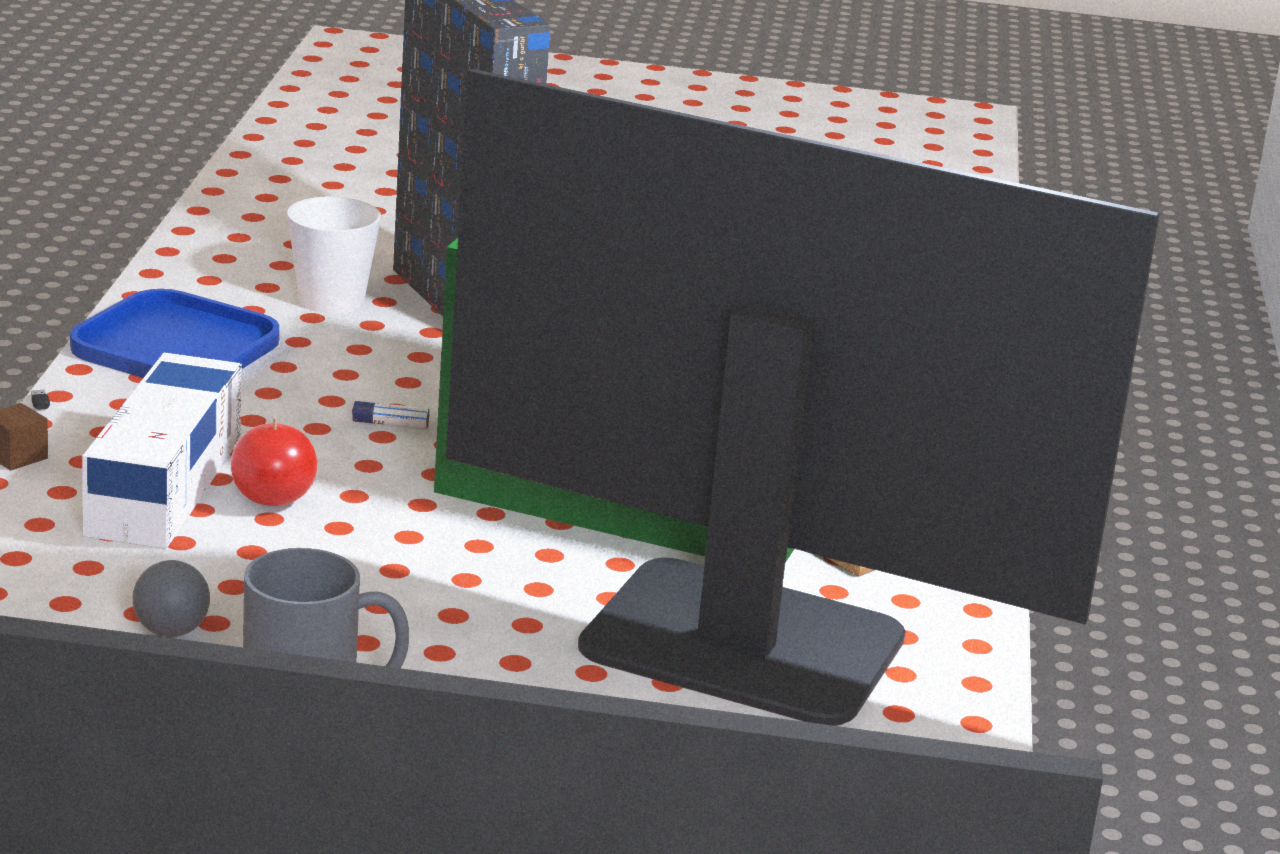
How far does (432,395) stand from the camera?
2.412 meters

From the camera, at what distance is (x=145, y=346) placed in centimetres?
244.8

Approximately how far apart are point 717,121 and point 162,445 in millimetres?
534

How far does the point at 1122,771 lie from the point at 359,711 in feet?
6.794

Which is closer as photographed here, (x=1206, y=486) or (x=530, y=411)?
(x=530, y=411)

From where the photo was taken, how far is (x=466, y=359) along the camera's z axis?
6.735 feet

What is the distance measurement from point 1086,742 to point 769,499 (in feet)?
5.636

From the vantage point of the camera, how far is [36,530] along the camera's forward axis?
2.131 meters

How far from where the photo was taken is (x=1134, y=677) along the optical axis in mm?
3736

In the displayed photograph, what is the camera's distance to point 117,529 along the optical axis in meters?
2.120

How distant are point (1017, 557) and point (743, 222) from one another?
1.019 feet

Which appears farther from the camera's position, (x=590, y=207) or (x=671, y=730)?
(x=590, y=207)

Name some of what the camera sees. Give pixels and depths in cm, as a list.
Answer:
- plug [40,399]: 232.2 cm
- cube [22,436]: 221.4 cm

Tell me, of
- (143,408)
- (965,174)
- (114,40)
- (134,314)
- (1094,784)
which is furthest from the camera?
(114,40)

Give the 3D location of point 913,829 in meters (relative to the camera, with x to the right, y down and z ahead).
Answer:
(0.163, 0.240, 1.613)

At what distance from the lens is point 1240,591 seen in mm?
3987

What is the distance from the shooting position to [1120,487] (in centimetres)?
426.8

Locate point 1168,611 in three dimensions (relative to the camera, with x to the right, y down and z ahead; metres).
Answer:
(0.766, 0.267, 3.914)
